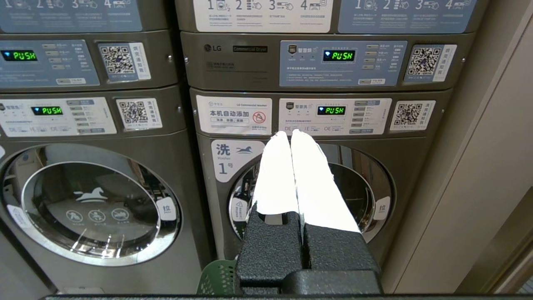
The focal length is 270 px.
Q1. Give the true size of the washer label at x=322, y=117 along its longest axis. Use a full sentence.
A1. The longest side of the washer label at x=322, y=117 is approximately 11.0 inches.

